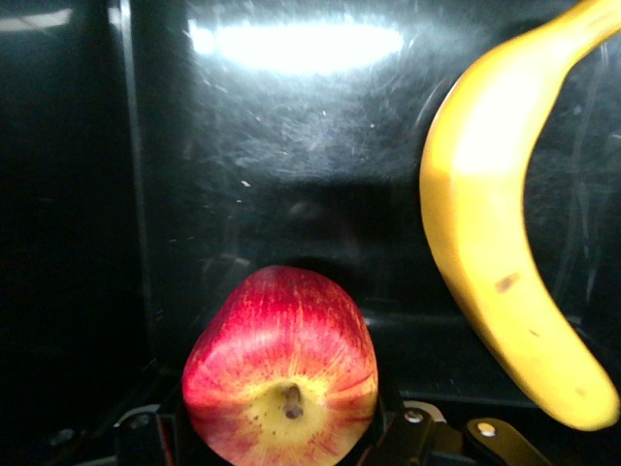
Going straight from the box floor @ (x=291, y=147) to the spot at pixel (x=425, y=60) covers 70 mm.
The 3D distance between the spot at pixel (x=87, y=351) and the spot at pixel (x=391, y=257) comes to 147 mm.
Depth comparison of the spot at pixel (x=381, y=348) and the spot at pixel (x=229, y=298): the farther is the spot at pixel (x=381, y=348).
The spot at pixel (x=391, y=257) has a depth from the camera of 191 mm.
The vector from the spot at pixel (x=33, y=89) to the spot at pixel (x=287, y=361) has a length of 124 mm.
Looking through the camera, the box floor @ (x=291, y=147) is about 178 mm away.
